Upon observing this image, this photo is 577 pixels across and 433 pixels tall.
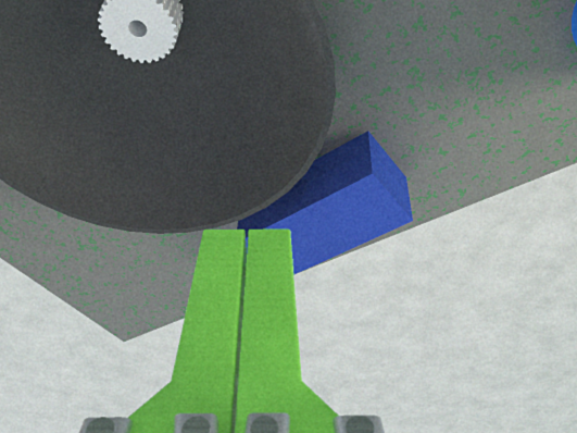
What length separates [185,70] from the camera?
0.953 ft

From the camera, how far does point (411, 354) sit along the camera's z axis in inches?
70.41

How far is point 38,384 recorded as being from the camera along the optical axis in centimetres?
197.5

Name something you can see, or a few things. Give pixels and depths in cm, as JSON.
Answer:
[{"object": "bowl", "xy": [109, 111], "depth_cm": 30.9}, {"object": "block", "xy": [338, 203], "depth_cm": 30.9}, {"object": "gear", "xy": [147, 8], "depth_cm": 25.0}]

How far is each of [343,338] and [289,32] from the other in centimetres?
155.0

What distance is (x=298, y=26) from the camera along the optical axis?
0.826 feet

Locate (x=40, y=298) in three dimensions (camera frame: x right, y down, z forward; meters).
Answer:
(-0.656, 0.217, 1.650)

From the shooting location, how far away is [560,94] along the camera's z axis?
29.8cm

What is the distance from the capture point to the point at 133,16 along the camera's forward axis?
25.2cm

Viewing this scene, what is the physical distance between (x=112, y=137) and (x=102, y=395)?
1878 mm

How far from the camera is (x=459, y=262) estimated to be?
1497 mm

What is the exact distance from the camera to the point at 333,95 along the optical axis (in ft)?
0.838

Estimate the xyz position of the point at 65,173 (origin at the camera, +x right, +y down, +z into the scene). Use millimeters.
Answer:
(-111, -21, 311)

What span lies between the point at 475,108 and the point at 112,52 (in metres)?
0.176
